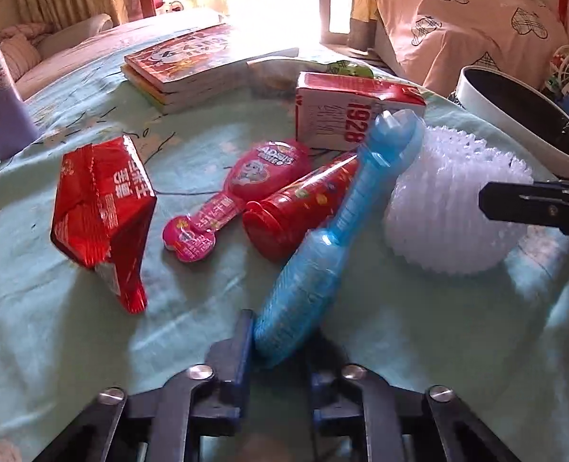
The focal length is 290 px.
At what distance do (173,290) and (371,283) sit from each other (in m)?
0.096

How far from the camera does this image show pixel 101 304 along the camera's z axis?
0.414 feet

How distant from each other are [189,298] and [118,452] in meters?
0.088

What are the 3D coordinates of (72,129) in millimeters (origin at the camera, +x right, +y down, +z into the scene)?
(-219, -110, 234)

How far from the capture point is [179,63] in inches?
9.94

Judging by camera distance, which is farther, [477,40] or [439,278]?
[477,40]

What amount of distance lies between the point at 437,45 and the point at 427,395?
1.291m

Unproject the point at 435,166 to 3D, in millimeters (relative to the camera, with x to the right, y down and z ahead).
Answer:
(64, -28, 111)

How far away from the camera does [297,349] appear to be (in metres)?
0.094

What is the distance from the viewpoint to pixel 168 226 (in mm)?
153

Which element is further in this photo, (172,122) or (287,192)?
(172,122)

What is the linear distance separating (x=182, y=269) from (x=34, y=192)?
177 mm

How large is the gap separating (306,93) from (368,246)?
10.0 centimetres

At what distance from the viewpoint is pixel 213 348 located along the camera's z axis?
0.089m

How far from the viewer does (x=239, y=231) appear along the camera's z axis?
0.155 metres

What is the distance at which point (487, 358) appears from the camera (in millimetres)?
103

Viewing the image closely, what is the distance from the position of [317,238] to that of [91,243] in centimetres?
8.3

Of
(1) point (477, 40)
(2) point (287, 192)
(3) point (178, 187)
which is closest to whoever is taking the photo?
(2) point (287, 192)

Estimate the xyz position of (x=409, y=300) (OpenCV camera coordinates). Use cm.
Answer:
(6.0, 3.2, 12.8)

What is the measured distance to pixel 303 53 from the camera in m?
0.328

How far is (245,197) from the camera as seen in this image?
159 mm

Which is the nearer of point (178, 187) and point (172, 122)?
point (178, 187)

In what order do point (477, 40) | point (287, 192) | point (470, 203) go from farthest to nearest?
point (477, 40) > point (287, 192) > point (470, 203)
